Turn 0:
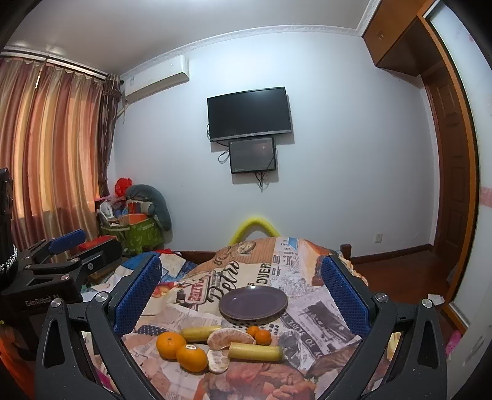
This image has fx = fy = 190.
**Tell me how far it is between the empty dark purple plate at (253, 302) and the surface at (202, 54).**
approx 223 cm

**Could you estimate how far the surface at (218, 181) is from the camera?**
Roughly 175 cm from the viewpoint.

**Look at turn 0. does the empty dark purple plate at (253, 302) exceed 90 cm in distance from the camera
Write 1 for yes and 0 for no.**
0

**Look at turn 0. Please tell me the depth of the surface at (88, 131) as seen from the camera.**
Roughly 149 cm.

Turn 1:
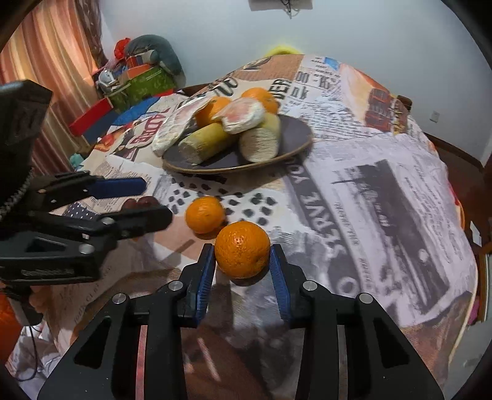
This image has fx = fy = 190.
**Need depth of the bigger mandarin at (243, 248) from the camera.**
That's 10 cm.

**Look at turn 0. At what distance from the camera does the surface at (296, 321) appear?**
Depth: 40 cm.

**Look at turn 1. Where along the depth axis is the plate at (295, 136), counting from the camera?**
About 21 cm.

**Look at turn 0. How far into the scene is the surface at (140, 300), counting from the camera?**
It's roughly 8 cm from the lens.

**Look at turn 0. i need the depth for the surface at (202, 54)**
It's about 156 cm away.

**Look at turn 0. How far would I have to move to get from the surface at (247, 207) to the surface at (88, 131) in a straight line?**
roughly 196 cm

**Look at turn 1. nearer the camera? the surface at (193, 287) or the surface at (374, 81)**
The surface at (193, 287) is closer.

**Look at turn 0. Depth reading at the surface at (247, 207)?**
I'd say 174 cm.

